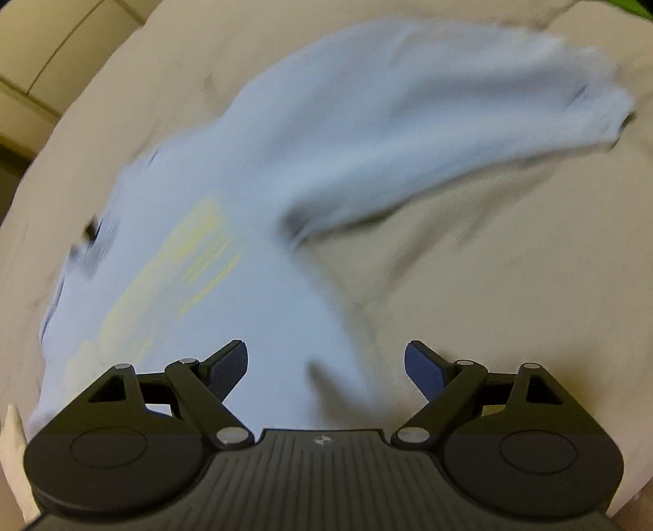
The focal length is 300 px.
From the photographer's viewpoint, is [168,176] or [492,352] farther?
[168,176]

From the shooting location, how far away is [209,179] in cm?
28.7

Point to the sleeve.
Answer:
(469,94)

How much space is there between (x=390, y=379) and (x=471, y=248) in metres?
0.109

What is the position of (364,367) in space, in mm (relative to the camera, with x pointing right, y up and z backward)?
(25, -62, -208)

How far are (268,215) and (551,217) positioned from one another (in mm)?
230

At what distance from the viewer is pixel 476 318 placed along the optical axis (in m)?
0.190

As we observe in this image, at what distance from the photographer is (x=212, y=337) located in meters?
0.248

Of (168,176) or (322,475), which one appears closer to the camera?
(322,475)

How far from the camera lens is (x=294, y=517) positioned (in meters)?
0.037

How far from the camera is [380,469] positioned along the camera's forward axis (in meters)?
0.048

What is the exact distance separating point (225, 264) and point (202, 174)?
113 mm

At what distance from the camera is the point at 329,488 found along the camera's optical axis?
0.044 meters

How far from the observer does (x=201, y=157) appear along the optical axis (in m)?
0.297

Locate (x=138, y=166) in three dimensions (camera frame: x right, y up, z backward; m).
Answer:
(-0.261, 0.154, -0.338)

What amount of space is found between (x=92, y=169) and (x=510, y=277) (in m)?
0.608

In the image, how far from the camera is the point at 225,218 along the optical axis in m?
0.270

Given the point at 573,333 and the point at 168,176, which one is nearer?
the point at 573,333
